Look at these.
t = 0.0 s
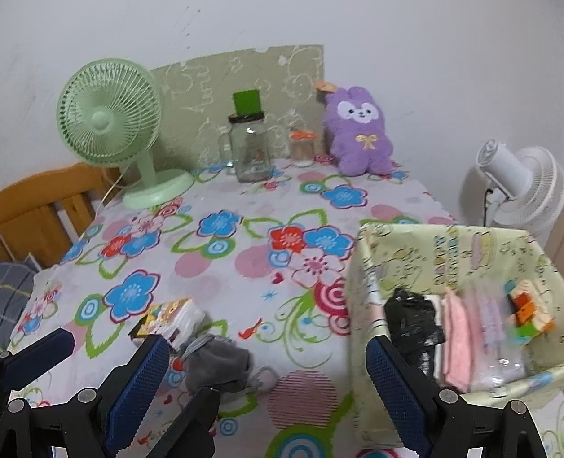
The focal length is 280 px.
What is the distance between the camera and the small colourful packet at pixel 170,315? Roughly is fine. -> around 23 cm
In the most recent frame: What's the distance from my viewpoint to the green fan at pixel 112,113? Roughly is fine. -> around 38 cm
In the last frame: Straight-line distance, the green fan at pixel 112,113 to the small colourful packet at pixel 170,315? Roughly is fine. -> around 37 cm
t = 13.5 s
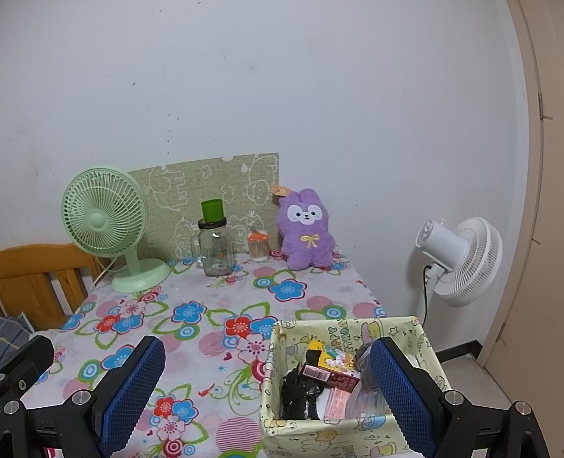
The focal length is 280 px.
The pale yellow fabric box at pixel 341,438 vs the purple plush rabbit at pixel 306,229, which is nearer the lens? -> the pale yellow fabric box
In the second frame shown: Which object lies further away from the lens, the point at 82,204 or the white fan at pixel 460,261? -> the white fan at pixel 460,261
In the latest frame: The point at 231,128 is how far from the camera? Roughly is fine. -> around 71 cm
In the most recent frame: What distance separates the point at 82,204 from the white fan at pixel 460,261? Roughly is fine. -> around 99 cm
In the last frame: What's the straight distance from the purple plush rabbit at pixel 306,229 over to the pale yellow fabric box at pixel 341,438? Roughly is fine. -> around 53 cm
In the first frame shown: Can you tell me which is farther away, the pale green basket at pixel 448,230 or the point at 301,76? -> the point at 301,76
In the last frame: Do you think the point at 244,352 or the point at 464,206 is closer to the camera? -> the point at 244,352
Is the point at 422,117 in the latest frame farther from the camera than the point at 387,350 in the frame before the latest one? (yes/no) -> yes
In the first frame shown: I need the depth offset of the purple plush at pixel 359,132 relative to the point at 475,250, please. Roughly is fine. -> around 32 cm
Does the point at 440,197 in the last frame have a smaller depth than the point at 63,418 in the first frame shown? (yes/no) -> no
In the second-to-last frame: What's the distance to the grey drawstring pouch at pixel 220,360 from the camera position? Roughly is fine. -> around 20 cm
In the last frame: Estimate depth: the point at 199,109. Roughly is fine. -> around 68 cm
